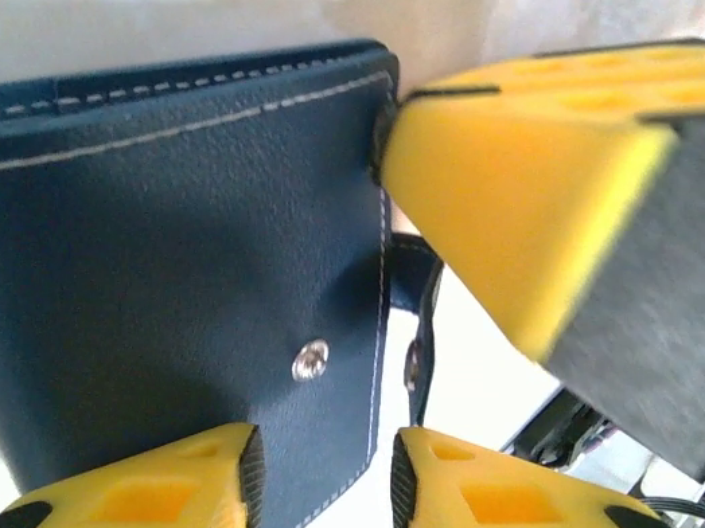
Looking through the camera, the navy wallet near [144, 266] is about 6.8cm away.
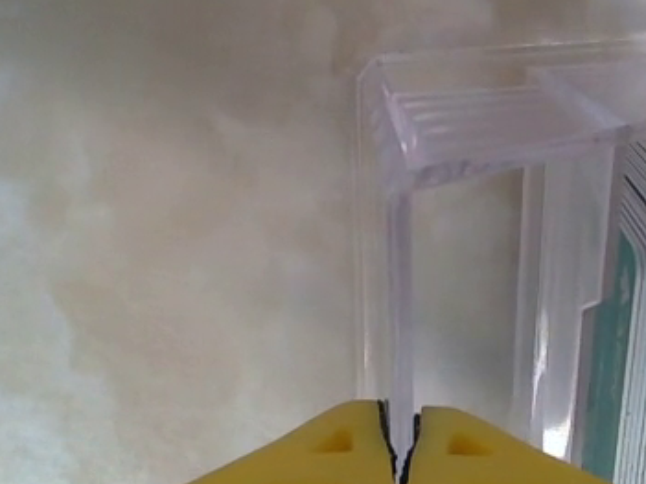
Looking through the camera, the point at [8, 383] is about 12.9cm away.
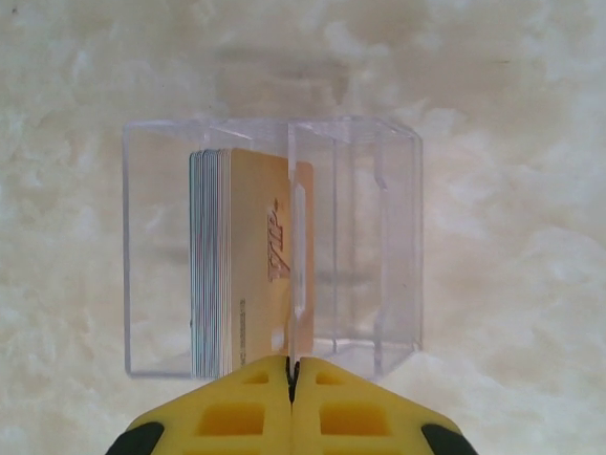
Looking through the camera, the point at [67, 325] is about 24.4cm away.
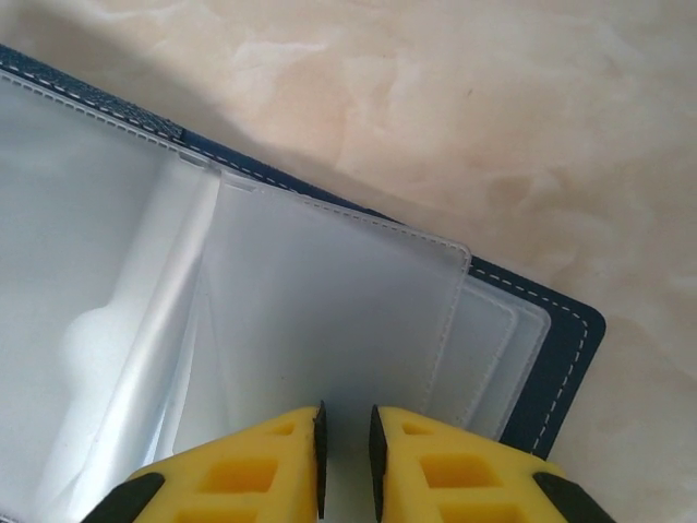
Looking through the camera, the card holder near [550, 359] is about 9.5cm away.
